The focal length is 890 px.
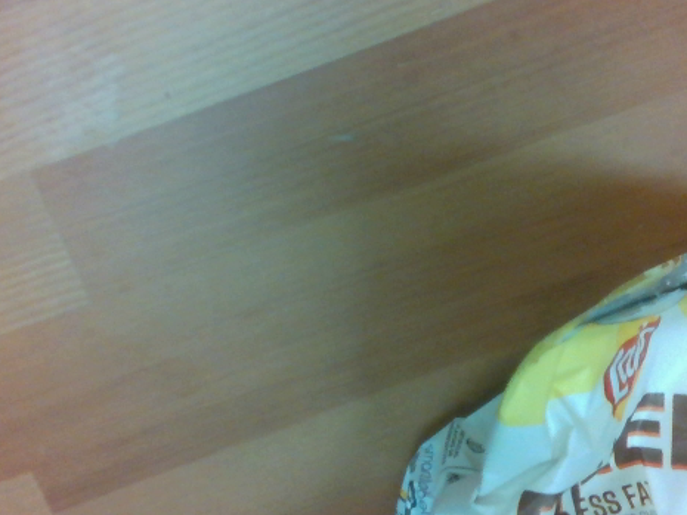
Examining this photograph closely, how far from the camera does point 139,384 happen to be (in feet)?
0.819

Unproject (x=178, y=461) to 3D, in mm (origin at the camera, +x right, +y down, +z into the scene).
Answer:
(-47, 58, 256)

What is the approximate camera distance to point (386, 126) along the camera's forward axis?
233 mm

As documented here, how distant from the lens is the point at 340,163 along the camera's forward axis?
0.771 feet

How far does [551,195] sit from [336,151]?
0.059 metres

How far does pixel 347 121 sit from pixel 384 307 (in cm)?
5.2

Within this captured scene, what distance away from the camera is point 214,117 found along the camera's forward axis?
0.758 feet

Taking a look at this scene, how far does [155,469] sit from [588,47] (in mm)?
165

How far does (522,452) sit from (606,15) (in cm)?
11.2

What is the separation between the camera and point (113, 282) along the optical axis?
24.2cm

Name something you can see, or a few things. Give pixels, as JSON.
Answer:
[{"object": "bag", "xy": [622, 447]}]

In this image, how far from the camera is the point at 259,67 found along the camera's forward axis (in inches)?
8.97

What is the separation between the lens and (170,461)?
25.6 centimetres

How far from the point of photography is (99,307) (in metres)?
0.243

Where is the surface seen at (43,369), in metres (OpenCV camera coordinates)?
(-0.082, 0.031, 0.247)
